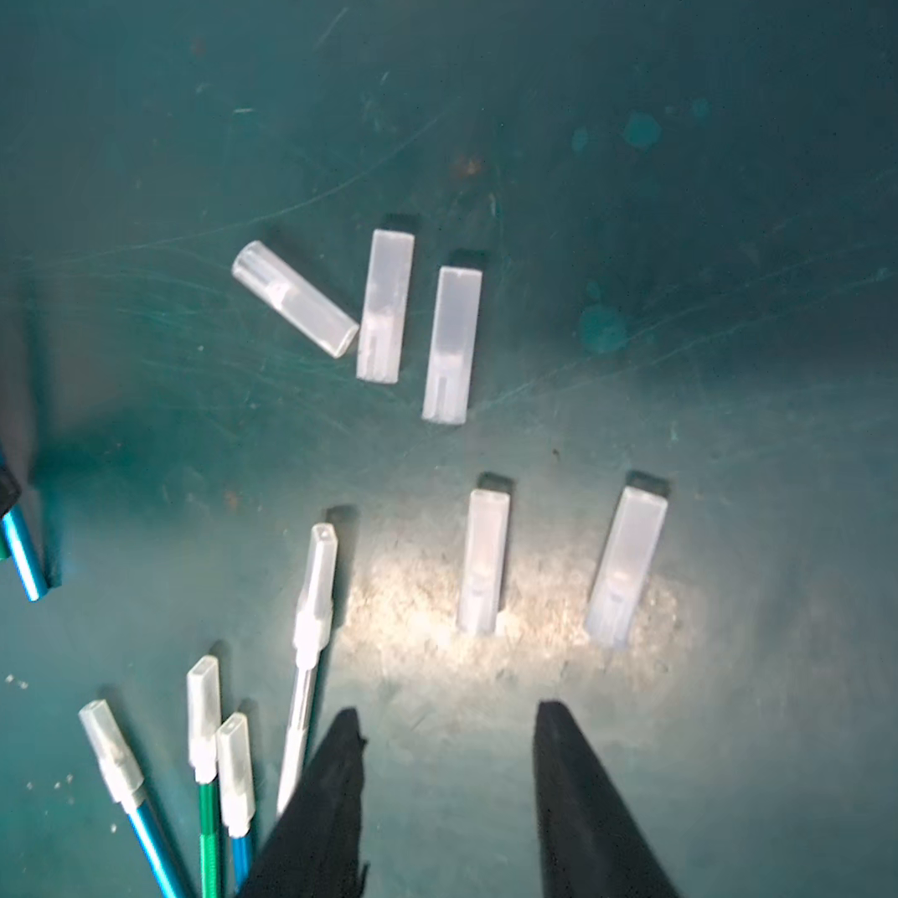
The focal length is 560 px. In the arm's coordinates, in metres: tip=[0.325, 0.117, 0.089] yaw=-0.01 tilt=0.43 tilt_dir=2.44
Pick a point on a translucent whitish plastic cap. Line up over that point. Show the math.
Translucent whitish plastic cap: at (205, 672)
Where the gripper would land: (531, 555)
Error right in the picture ≈ -0.124 m
Error up in the picture ≈ -0.062 m
Picture right, in the arm's axes = (cos(yaw), sin(yaw)) = (cos(-0.01), sin(-0.01)) = (1.000, -0.010)
Picture up, in the arm's axes = (-sin(yaw), cos(yaw)) = (0.010, 1.000)
Move = error right * picture right + error up * picture up = -0.124 * (1.000, -0.010) + (-0.062) * (0.010, 1.000) = (-0.125, -0.061) m
Target = tip + move = (0.325, 0.117) + (-0.125, -0.061) = (0.200, 0.056) m
Distance to move = sqrt((-0.125)^2 + (-0.061)^2) = 0.139 m
Lined up before moving (within 0.02 m)? 0.139 >= 0.02, so no
